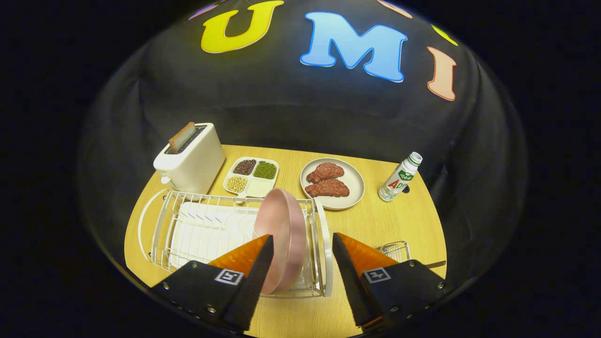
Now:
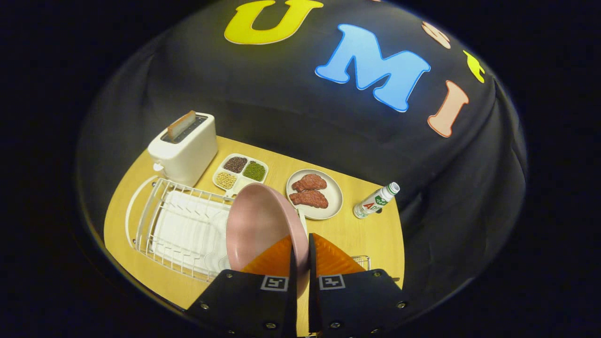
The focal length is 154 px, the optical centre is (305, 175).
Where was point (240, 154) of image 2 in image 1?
[248, 156]
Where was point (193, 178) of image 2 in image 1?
[203, 186]
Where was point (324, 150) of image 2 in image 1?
[333, 137]
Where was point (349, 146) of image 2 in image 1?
[357, 128]
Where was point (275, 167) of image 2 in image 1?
[286, 163]
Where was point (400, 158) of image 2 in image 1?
[413, 132]
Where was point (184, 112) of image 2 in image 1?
[184, 125]
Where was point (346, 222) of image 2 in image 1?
[373, 207]
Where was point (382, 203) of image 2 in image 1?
[408, 178]
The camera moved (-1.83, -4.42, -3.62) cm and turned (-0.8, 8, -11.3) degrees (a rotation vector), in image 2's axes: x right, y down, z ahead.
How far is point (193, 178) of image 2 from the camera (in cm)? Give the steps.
In image 1: (203, 186)
Lens distortion: too large to triangulate
Depth by eye ≈ 37.6 cm
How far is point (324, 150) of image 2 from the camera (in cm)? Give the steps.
In image 1: (333, 137)
Lens distortion: too large to triangulate
Depth by eye ≈ 65.0 cm
